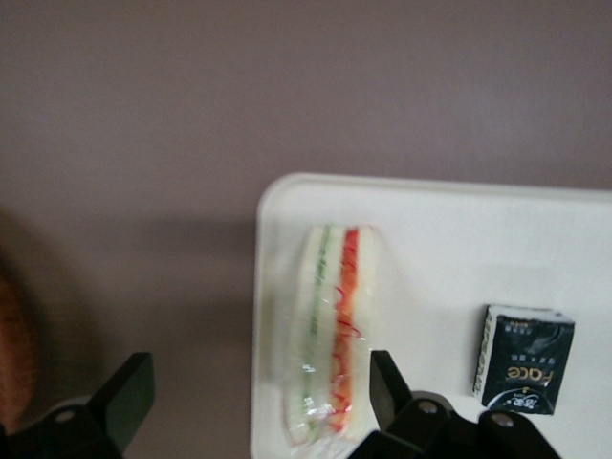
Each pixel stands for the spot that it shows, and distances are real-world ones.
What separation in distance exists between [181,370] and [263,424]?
0.087 meters

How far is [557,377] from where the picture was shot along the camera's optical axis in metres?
0.271

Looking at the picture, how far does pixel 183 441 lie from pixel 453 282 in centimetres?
27.9

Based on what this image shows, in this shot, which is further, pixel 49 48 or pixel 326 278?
pixel 49 48

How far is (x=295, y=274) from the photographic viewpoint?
300 mm

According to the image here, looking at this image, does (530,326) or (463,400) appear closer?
(530,326)

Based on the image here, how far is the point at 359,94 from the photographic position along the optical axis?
0.276m

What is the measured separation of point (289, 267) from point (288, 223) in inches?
1.41

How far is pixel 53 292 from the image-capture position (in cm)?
32.4

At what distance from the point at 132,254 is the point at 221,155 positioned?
0.377ft

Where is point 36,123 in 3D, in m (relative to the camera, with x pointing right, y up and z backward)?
(-0.223, 0.091, -0.302)

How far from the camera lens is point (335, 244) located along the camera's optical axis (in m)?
0.281

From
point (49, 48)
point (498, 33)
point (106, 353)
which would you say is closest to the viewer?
point (498, 33)

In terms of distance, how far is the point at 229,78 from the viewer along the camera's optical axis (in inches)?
11.13

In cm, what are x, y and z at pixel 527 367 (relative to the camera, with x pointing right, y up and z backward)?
(16.1, -9.8, -27.1)

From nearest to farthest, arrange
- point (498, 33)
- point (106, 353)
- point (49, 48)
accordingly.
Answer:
1. point (498, 33)
2. point (49, 48)
3. point (106, 353)

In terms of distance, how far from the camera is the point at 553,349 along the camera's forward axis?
0.883ft

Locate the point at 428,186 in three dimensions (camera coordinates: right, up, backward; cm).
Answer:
(9.1, 3.6, -28.1)

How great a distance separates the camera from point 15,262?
0.323 meters

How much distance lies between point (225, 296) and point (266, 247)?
5.7cm

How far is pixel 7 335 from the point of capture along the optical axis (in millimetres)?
285

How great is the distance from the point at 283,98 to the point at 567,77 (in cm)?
20.3
